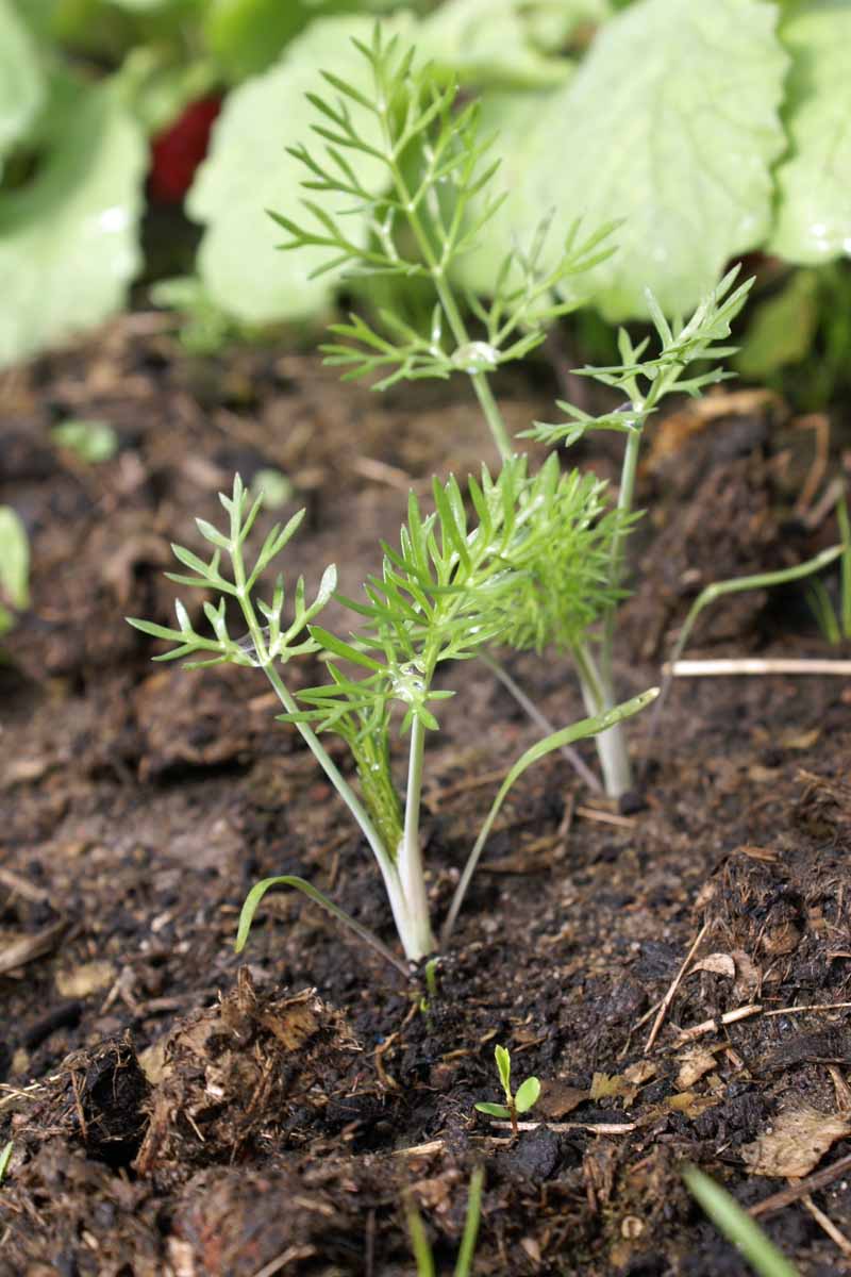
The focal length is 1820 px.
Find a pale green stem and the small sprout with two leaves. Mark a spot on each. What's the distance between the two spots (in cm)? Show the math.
Pale green stem: at (324, 759), depth ≈ 24.6 cm
Small sprout with two leaves: at (511, 1097), depth ≈ 24.3 cm
Gap in the image plane ≈ 5.1 cm
Depth gap = 24.6 - 24.3 = 0.3 cm
Straight-line distance = √(gap in the image plane² + depth gap²) = √(5.1² + 0.3²) = 5.1 cm
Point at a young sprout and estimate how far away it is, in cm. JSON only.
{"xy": [632, 424], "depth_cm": 24.5}
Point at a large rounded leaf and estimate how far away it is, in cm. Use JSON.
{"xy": [276, 178], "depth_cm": 40.7}
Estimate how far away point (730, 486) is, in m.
0.337
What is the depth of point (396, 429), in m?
0.427
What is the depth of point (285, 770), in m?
0.319
